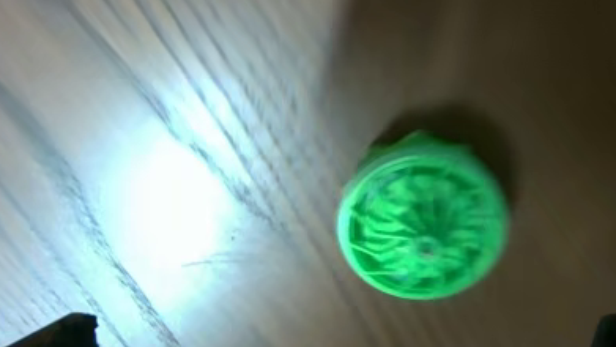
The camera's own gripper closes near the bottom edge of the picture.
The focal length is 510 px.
Input: distance left right from fingers to the ribbed green plastic disc at pixel [421, 226] (mm)?
Output: right 27 mm
Input: Quick check: fingertips to the ribbed green plastic disc at pixel [421, 226], along the approach axis, how far (mm)?
Output: 62 mm
